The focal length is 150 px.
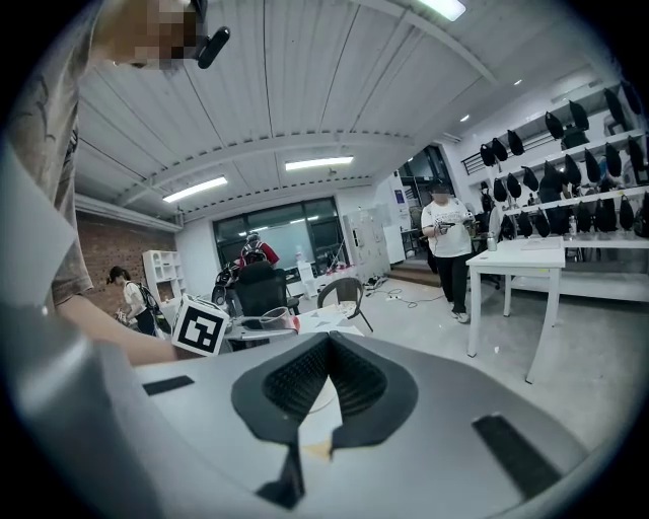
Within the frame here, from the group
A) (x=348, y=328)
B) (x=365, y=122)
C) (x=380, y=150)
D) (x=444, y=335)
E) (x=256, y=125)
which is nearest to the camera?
(x=348, y=328)

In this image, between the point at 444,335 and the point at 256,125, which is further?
the point at 256,125

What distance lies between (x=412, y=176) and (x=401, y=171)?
0.472 meters

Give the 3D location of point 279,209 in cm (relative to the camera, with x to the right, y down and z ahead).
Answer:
(-136.0, -130.8, 397.0)

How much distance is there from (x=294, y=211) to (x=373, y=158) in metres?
2.436

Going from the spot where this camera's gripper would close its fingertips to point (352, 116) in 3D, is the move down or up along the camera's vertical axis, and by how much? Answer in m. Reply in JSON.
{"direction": "up", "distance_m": 2.164}

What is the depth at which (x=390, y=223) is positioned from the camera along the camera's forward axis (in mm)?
4422

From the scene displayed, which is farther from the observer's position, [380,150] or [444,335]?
[380,150]

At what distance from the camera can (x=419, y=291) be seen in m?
2.380

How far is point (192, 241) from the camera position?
3.209m

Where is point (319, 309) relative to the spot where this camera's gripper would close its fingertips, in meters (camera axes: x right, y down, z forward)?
(-0.040, 0.214, 0.648)

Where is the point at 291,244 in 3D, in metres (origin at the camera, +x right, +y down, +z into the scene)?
(-1.016, -0.334, 4.050)

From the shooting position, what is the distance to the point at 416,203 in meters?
4.972

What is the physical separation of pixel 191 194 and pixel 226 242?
59.10 inches

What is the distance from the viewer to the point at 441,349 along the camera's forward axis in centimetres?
109.0

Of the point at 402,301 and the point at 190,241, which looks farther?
the point at 190,241

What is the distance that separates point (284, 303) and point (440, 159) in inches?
305.64

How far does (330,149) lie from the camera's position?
256.6cm

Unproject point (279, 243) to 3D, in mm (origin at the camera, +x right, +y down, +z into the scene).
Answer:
(-1330, -358, 3966)

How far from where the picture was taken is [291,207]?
13.301 ft

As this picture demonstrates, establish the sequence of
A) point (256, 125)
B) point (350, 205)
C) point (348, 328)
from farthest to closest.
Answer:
1. point (350, 205)
2. point (256, 125)
3. point (348, 328)

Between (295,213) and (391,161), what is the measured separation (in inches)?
111.85

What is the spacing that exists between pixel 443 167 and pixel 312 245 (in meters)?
6.308

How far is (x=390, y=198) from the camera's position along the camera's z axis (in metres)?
4.539

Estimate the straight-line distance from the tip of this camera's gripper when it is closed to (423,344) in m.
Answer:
1.676

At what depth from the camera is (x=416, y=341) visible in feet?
4.349

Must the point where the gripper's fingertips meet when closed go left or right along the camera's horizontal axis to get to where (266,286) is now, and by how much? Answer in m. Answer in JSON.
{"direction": "left", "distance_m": 0.583}
